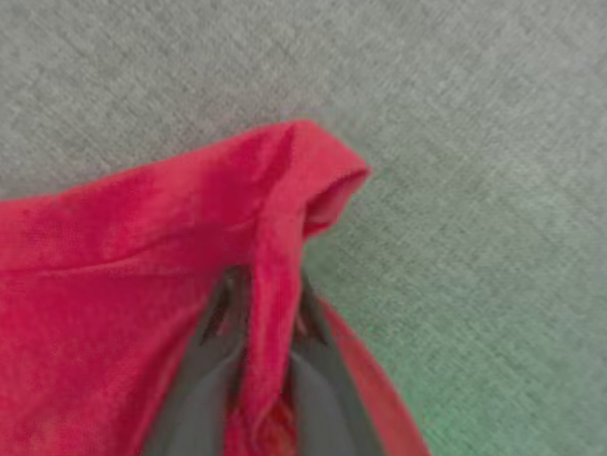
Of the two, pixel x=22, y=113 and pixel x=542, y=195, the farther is pixel x=542, y=195.
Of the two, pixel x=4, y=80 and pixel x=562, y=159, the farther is pixel x=562, y=159.
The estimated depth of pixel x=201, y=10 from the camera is 9.8 cm.
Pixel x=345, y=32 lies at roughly 10.4 cm from the camera.
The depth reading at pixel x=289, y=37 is 10.2 cm.
